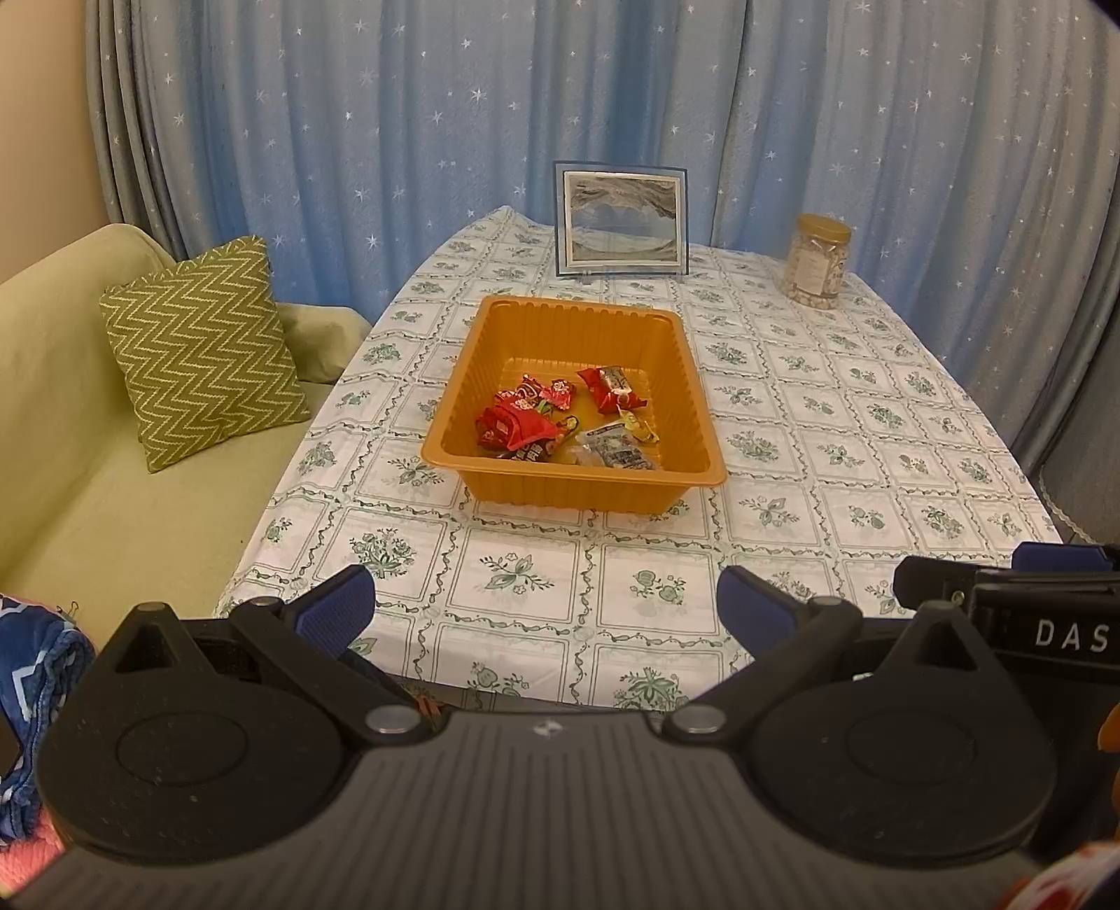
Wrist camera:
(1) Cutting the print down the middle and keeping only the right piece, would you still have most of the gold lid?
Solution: Yes.
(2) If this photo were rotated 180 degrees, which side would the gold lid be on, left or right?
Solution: Left.
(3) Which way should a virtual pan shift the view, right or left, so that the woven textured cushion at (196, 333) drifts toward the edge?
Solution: Right.
